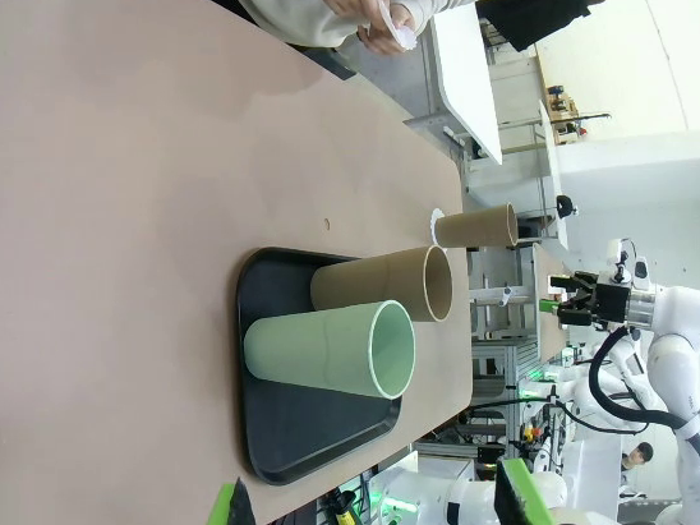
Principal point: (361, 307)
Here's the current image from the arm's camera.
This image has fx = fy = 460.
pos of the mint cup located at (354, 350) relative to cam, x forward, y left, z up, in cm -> (37.8, 0.6, -3.8)
